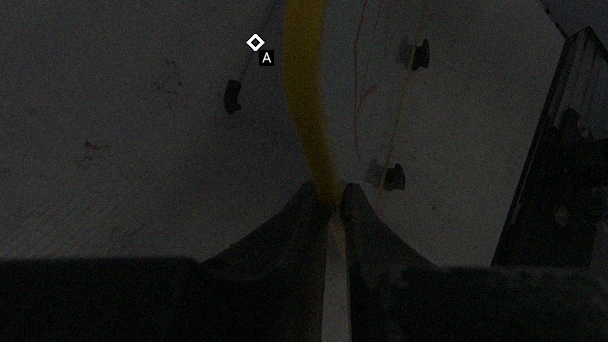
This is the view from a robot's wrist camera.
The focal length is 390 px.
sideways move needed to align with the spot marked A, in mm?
left: 73
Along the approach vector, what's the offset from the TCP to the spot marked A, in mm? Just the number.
190
